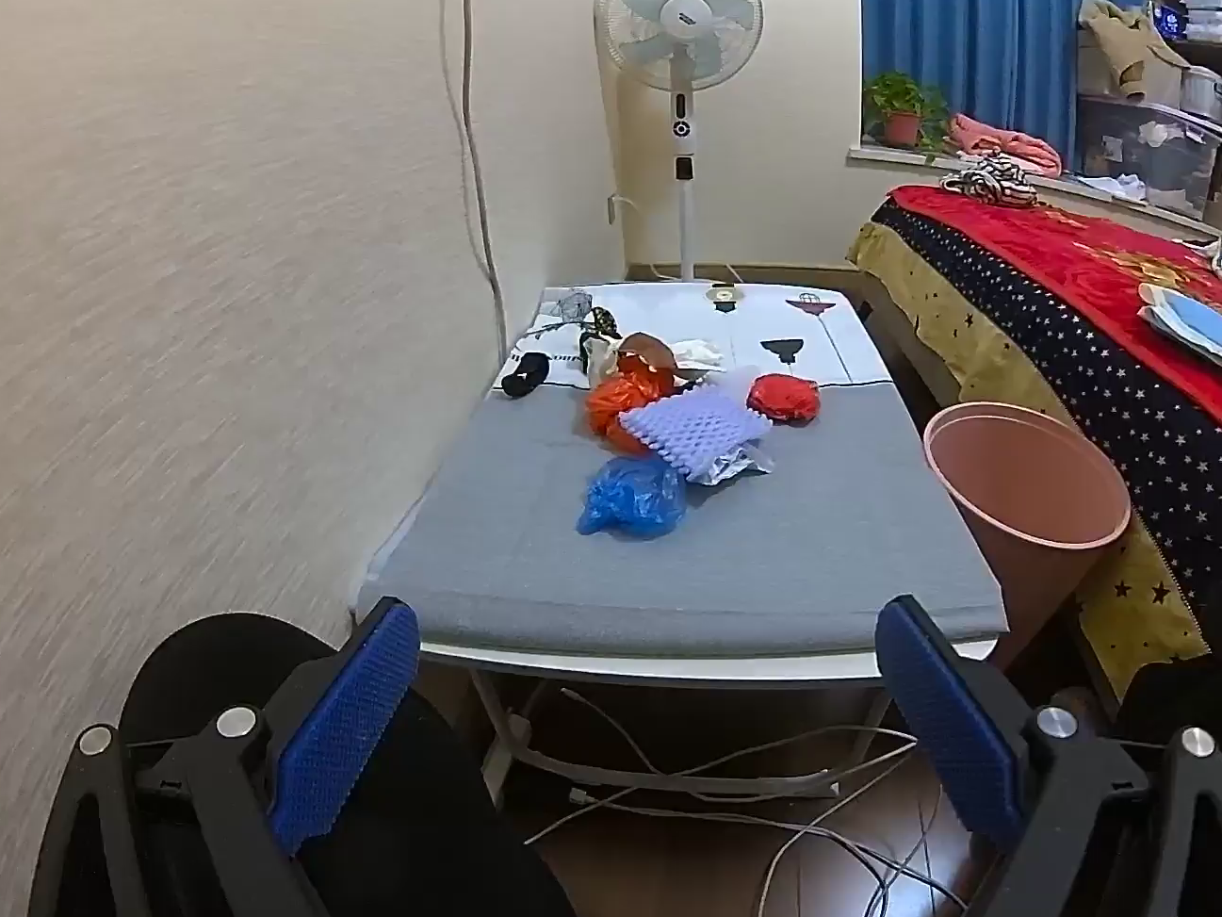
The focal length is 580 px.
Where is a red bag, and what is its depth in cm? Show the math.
Position in the image: (784, 396)
Endpoints: (748, 395), (820, 404)
Size in pixels = sqrt((820 - 748)^2 + (404 - 395)^2) = 73 px
Actual size: about 7.6 cm
Depth = focal length * actual size / size in pixels = 580 * 7.6 / 73 = 60.4 cm
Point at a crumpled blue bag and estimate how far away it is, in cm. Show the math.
Position in the image: (633, 498)
Endpoints: (585, 497), (686, 497)
Size in pixels = 686 - 585 = 101 px
Actual size: about 8.2 cm
Depth = focal length * actual size / size in pixels = 580 * 8.2 / 101 = 47.1 cm
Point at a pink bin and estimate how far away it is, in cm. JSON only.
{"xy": [1027, 502], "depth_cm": 60.9}
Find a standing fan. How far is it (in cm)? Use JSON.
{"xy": [680, 40], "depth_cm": 123.8}
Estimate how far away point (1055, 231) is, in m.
0.904
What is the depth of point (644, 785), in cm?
52.9
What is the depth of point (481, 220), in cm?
62.5
